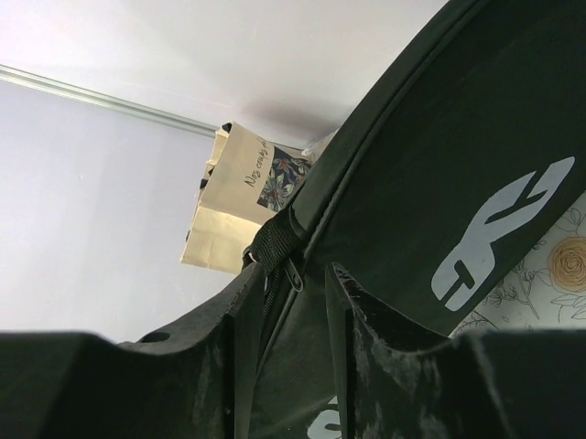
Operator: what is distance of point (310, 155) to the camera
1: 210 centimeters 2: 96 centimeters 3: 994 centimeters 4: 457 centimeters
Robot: 2: 96 centimeters
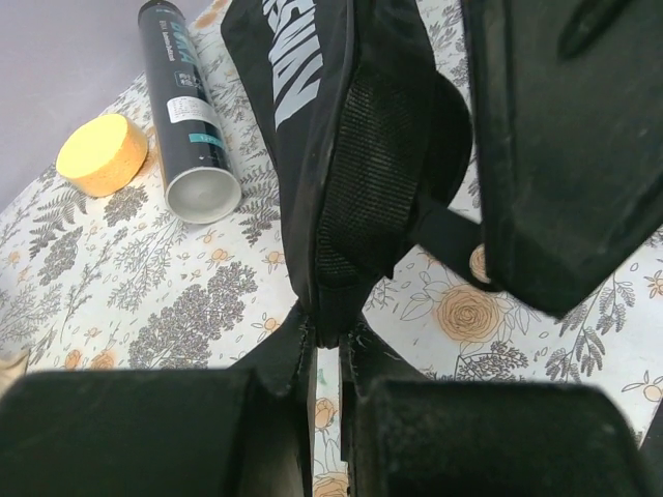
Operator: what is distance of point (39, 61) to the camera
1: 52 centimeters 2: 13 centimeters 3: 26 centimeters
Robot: 1: 52 centimeters
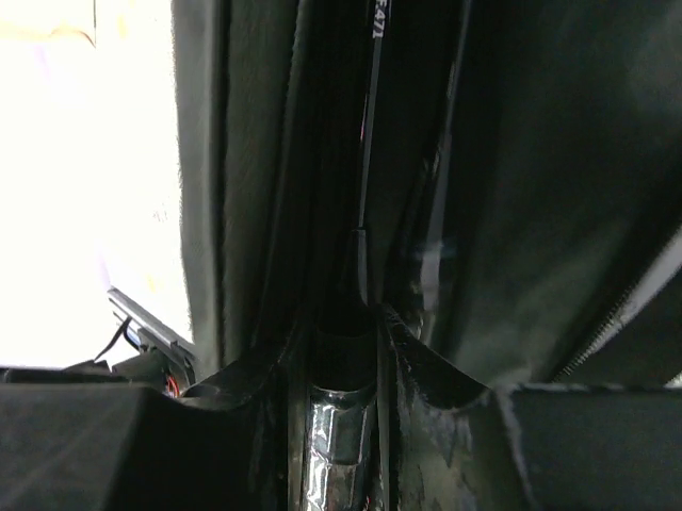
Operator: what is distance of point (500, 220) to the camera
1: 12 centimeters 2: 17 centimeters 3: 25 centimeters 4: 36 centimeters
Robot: 2: 17 centimeters
